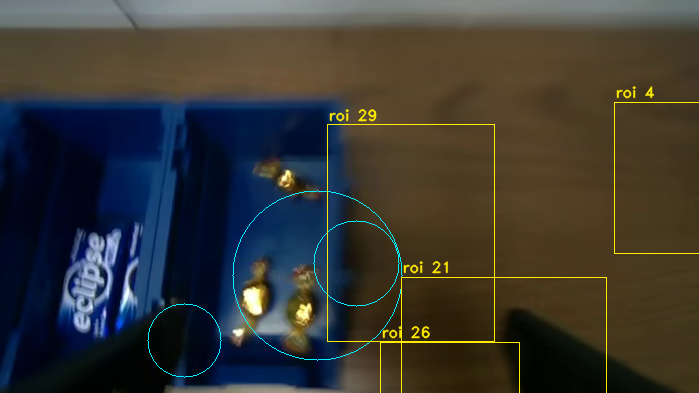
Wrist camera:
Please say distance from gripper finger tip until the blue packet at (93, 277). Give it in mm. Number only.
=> 224
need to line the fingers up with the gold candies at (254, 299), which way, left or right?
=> left
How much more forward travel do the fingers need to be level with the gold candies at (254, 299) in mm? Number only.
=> 114
